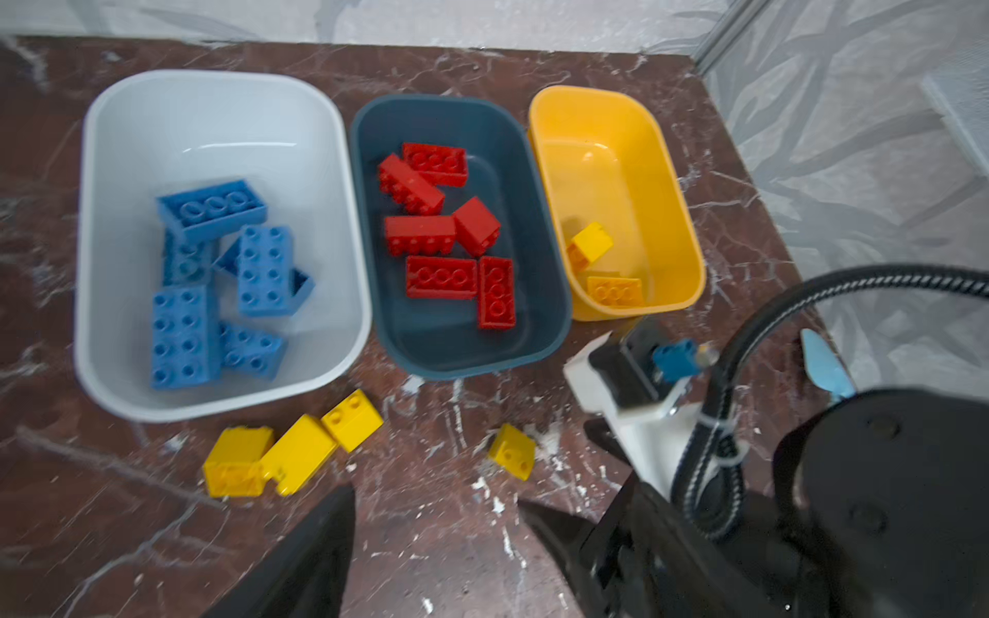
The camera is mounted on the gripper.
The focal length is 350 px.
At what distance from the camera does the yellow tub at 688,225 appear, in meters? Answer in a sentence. In camera coordinates, the yellow tub at 688,225 has a depth of 0.373 meters.
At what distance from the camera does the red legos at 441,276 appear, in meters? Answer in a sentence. In camera coordinates, the red legos at 441,276 has a depth of 0.324 meters.
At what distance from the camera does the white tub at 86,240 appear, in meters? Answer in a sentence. In camera coordinates, the white tub at 86,240 has a depth of 0.213 meters.
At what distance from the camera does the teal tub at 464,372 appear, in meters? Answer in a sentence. In camera coordinates, the teal tub at 464,372 has a depth of 0.258 meters.
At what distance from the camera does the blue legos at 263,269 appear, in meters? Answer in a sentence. In camera coordinates, the blue legos at 263,269 has a depth of 0.257 meters.
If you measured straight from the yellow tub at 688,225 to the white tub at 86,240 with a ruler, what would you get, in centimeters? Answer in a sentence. A straight line from the yellow tub at 688,225 to the white tub at 86,240 would be 49.2 centimeters long.
